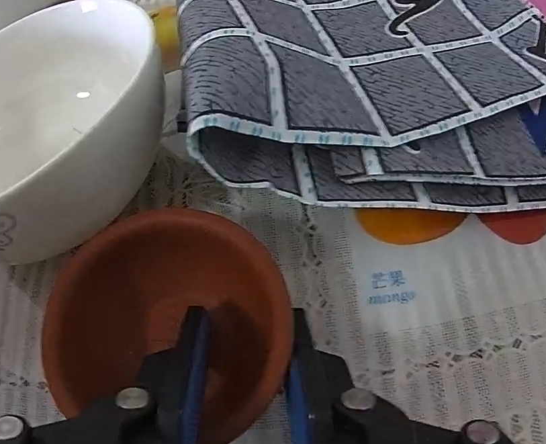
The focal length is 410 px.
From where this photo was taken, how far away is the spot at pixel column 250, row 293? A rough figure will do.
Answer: Somewhere near 11 centimetres.
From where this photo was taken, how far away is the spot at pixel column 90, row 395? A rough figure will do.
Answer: 10 centimetres.
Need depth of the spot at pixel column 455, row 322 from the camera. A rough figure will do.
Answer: Approximately 12 centimetres.
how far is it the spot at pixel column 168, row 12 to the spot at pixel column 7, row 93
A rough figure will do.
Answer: Around 11 centimetres.
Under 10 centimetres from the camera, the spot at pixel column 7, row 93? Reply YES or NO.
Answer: NO
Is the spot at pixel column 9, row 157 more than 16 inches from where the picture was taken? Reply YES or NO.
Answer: NO
